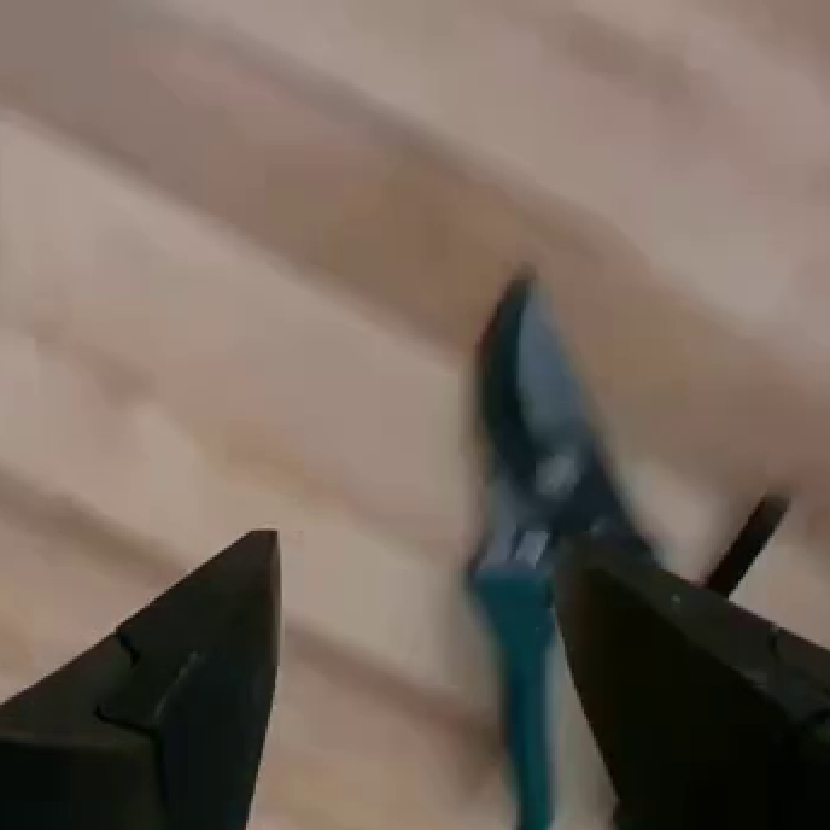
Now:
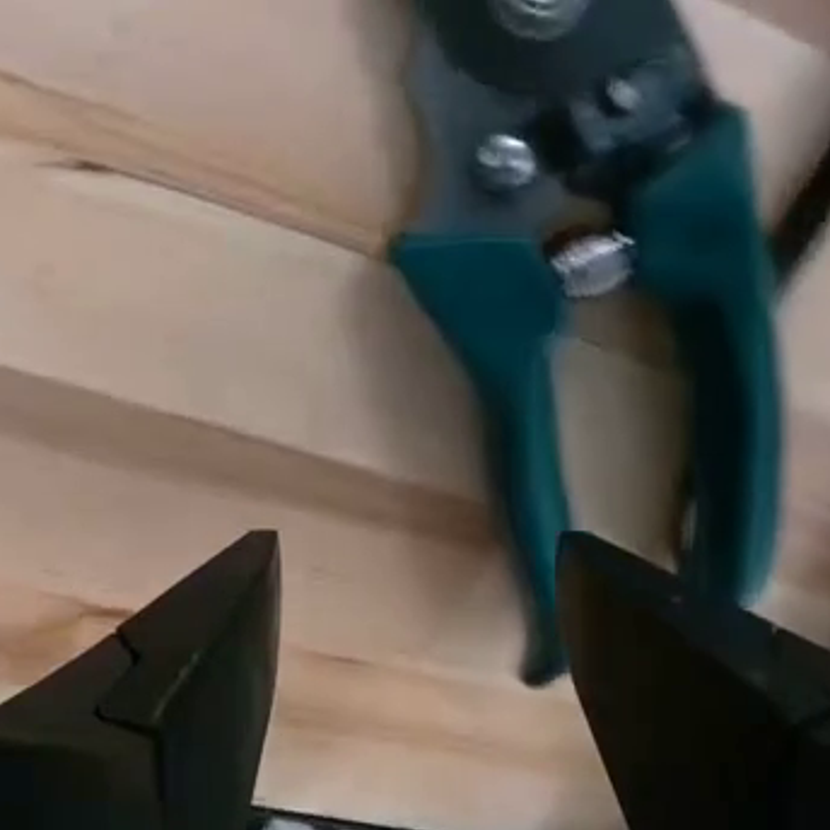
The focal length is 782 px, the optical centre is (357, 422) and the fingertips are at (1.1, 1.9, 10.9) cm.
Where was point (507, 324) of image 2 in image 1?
[526, 626]
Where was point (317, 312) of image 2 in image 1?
[416, 594]
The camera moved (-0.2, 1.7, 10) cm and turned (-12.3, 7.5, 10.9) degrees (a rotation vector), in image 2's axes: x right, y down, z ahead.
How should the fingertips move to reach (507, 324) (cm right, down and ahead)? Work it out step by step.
In image 1: (526, 626)
Lens distortion: small
Corrected for the turn = (526, 626) rotated by (12.3, -7.5, -10.9) degrees = (436, 428)
Disparity in y = 428 - 324 = 104 px
Pixels from centre = 428 - 422 = 6 px
Depth = (focal length × move down - pixels from centre × move ahead) / disparity = (782 × 1.7 - 6 × 10) / 104 = (1329.4 - 60) / 104 = 1269.4 / 104 = 12.2 cm
Right of the camera = (x - centre x) × depth / focal length = (507 - 357) × 12.2 / 782 = 2.3 cm
Down from the camera = (y - centre y) × depth / focal length = (324 - 422) × 12.2 / 782 = -1.5 cm
Offset = (right, down, depth) - fingertips = (2.3, -1.5, 12.2) - (1.1, 1.9, 10.9) = (1.2, -3.4, 1.3) cm
Between the fingers? no
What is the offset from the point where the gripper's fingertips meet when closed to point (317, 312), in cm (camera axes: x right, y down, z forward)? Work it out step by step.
In image 1: (416, 594)
Lens distortion: small
Corrected for the turn = (416, 594) rotated by (12.3, -7.5, -10.9) degrees = (328, 420)
Disparity in y = 420 - 312 = 108 px
Pixels from centre = 420 - 422 = -2 px
Depth = (focal length × move down - pixels from centre × move ahead) / disparity = (782 × 1.7 - (-2) × 10) / 108 = (1329.4 - (-20)) / 108 = 1349.4 / 108 = 12.5 cm
Right of the camera = (x - centre x) × depth / focal length = (317 - 357) × 12.5 / 782 = -0.6 cm
Down from the camera = (y - centre y) × depth / focal length = (312 - 422) × 12.5 / 782 = -1.8 cm
Offset = (right, down, depth) - fingertips = (-0.6, -1.8, 12.5) - (1.1, 1.9, 10.9) = (-1.7, -3.7, 1.6) cm
Between the fingers? no
